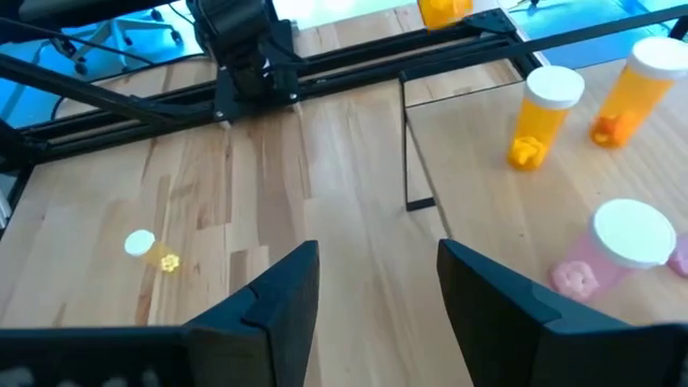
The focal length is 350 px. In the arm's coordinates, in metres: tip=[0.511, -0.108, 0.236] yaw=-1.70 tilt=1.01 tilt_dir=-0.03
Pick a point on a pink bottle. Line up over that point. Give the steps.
Pink bottle: pixel (613, 249)
Where the gripper would land: (406, 379)
Gap right in the picture ≈ 0.083 m
Gap up in the picture ≈ 0.010 m
Picture right, in the arm's axes = (cos(yaw), sin(yaw)) = (cos(-1.70), sin(-1.70)) = (-0.129, -0.992)
Picture up, in the arm's axes = (-sin(yaw), cos(yaw)) = (0.992, -0.129)
Move = gap right × picture right + gap up × picture up = 0.083 × (-0.129, -0.992) + 0.010 × (0.992, -0.129) = (-0.001, -0.084) m
Goal = tip + move = (0.511, -0.108) + (-0.001, -0.084) = (0.510, -0.192) m
Length of the move = √((-0.001)² + (-0.084)²) = 0.084 m
Lined up to begin with (within 0.02 m)? 0.084 ≥ 0.02, so no
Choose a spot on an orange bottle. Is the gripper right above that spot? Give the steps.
Orange bottle: pixel (540, 112)
Where the gripper would land: (406, 379)
Gap right in the picture ≈ 0.085 m
Gap up in the picture ≈ 0.095 m
Picture right, in the arm's axes = (cos(yaw), sin(yaw)) = (cos(-1.70), sin(-1.70)) = (-0.129, -0.992)
Picture up, in the arm's axes = (-sin(yaw), cos(yaw)) = (0.992, -0.129)
Move = gap right × picture right + gap up × picture up = 0.085 × (-0.129, -0.992) + 0.095 × (0.992, -0.129) = (0.083, -0.097) m
Goal = tip + move = (0.511, -0.108) + (0.083, -0.097) = (0.594, -0.205) m
Length of the move = √(0.083² + (-0.097)²) = 0.128 m
Lined up (within 0.02 m)? 0.128 ≥ 0.02, so no
